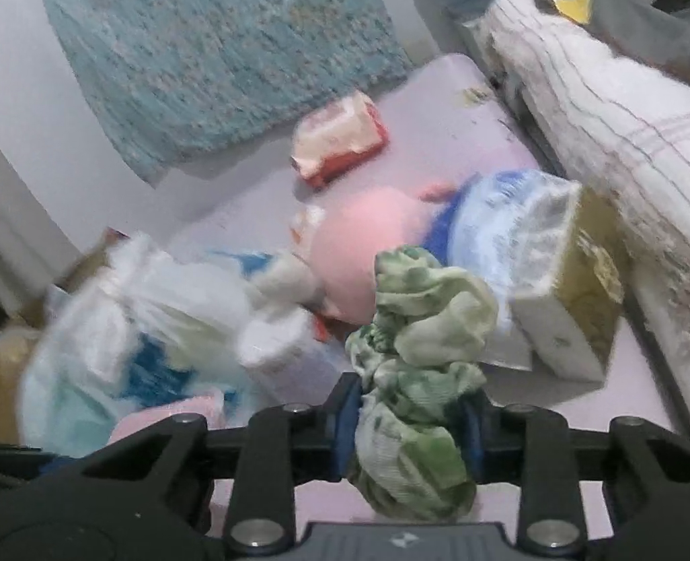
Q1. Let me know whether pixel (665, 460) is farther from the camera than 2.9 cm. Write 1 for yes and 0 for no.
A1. 1

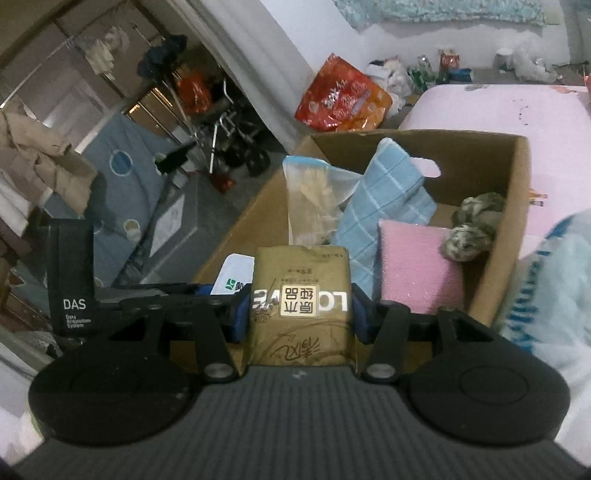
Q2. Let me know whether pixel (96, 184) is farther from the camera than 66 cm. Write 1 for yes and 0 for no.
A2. 1

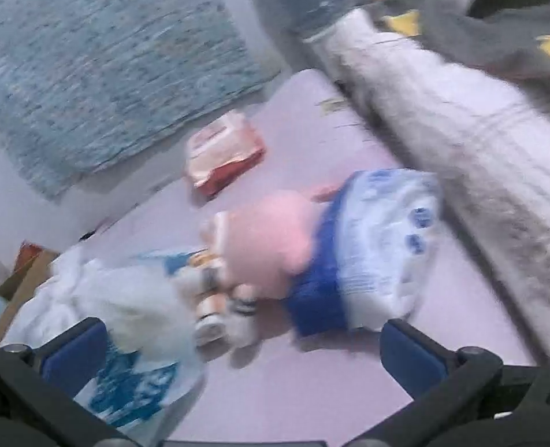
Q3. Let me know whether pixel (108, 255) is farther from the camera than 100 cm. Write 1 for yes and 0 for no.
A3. 0

